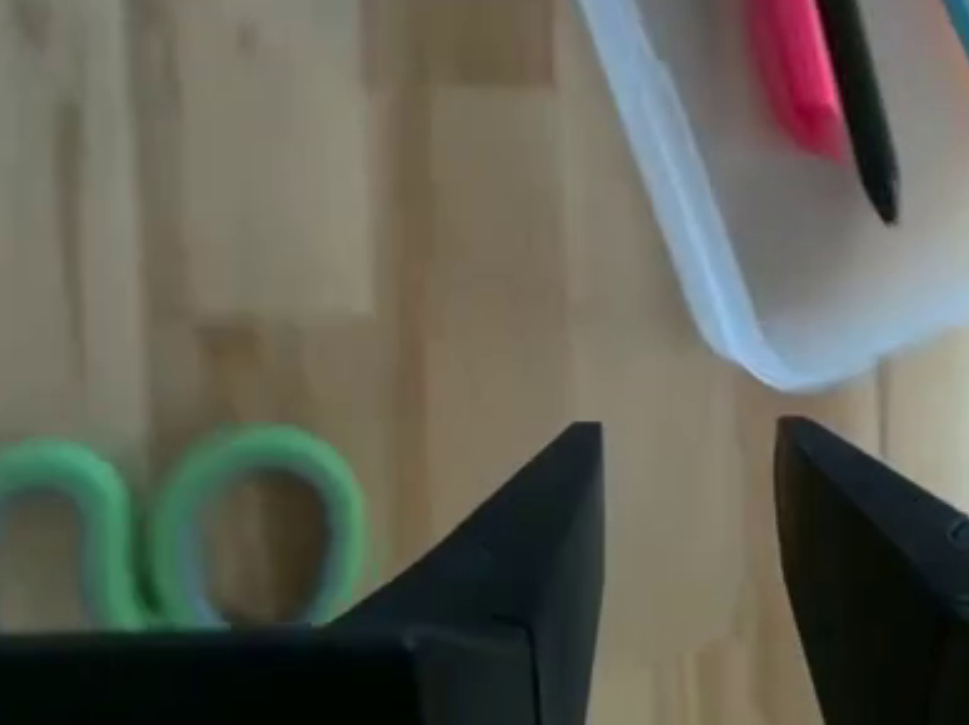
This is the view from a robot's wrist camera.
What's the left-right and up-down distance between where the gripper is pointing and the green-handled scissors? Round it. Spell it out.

Eleven centimetres left, two centimetres down

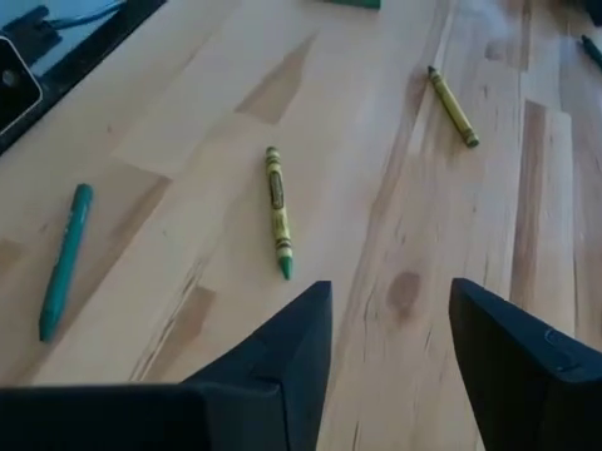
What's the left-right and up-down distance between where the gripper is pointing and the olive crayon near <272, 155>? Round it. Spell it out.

Six centimetres left, one centimetre up

